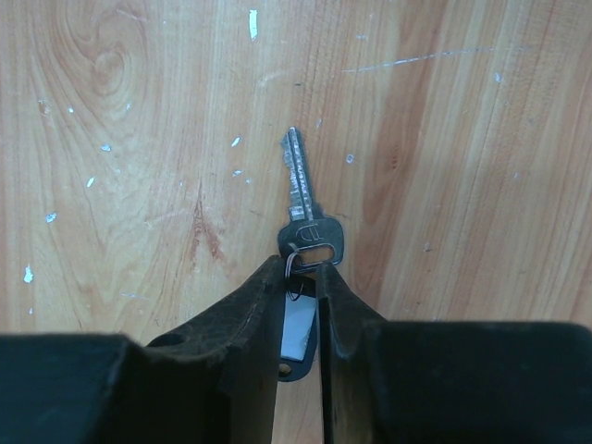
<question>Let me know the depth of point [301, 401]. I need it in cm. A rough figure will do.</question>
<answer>17</answer>
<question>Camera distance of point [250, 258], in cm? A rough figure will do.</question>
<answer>15</answer>
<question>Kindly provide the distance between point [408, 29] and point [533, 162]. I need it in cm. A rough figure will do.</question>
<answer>7</answer>
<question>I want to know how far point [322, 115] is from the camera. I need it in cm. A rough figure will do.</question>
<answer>14</answer>
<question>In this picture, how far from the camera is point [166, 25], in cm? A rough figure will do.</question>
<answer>13</answer>
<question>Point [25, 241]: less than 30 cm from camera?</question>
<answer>Yes</answer>
